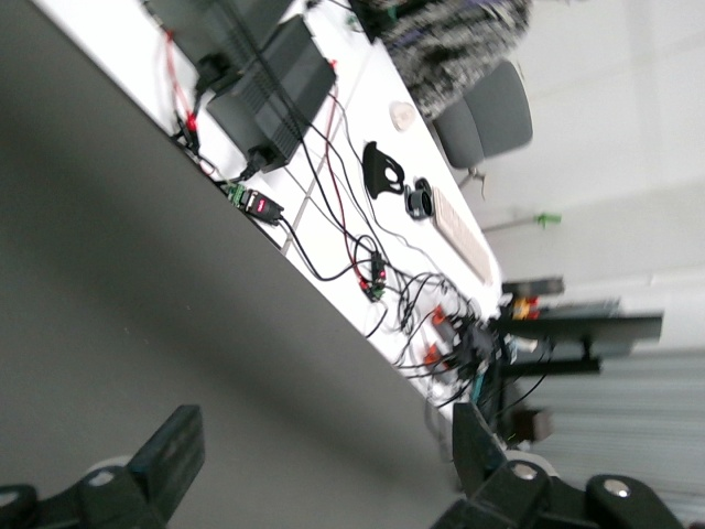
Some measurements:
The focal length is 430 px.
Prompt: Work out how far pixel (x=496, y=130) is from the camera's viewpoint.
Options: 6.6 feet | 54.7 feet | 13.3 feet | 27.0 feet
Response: 6.6 feet

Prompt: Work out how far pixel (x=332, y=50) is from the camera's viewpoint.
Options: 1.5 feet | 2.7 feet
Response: 2.7 feet

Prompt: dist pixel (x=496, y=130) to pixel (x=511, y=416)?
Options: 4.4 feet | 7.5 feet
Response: 4.4 feet

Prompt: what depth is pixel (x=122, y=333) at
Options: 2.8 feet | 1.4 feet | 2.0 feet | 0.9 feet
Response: 1.4 feet

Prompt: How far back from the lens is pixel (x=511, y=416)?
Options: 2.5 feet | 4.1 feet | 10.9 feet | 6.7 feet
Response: 4.1 feet

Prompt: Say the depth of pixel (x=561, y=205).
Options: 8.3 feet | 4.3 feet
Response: 8.3 feet

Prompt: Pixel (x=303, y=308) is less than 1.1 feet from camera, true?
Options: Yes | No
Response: No

